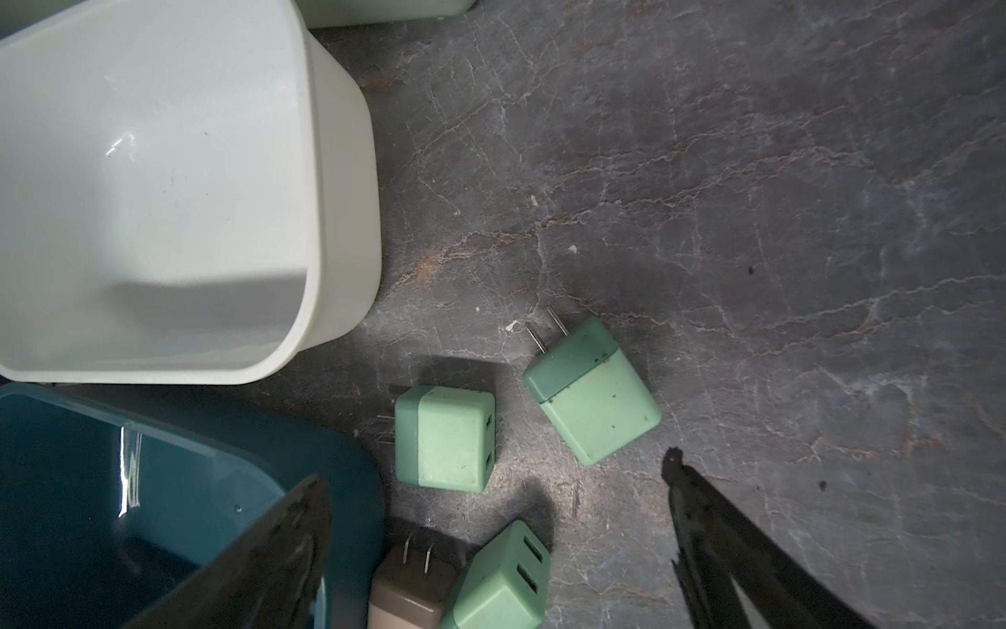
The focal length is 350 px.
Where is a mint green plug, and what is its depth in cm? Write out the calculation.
Position in the image: (584, 383)
Edges: (550, 420), (631, 365)
Apparent span = sqrt((631 - 550)^2 + (420 - 365)^2) = 98 px
Physical span: about 4.0 cm
Distance from the camera = focal length * physical span / apparent span = 350 * 4.0 / 98 = 14.3 cm
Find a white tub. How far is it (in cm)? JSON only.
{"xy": [190, 226], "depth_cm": 23.6}
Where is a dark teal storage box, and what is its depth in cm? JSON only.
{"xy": [141, 473], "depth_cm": 26.2}
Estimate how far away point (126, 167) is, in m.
0.25
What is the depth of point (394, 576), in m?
0.18
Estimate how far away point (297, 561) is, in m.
0.08
